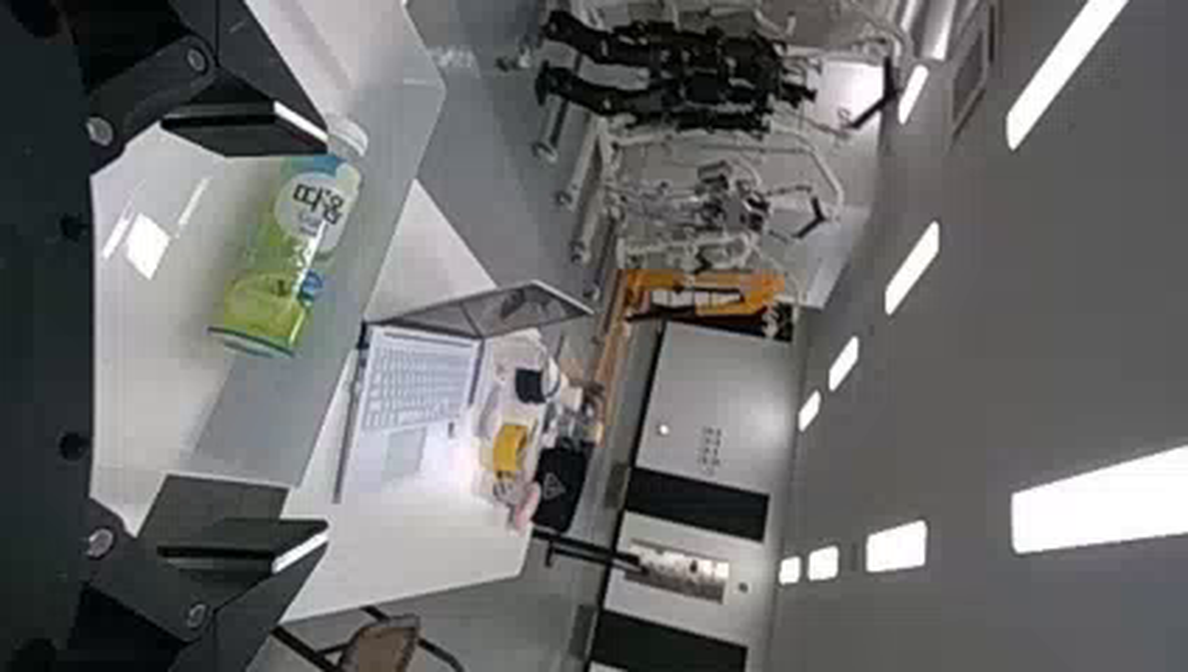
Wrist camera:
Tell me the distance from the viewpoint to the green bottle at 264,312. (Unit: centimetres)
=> 40.3 centimetres.
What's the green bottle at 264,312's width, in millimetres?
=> 52 millimetres.
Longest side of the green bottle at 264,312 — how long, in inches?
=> 7.5 inches.
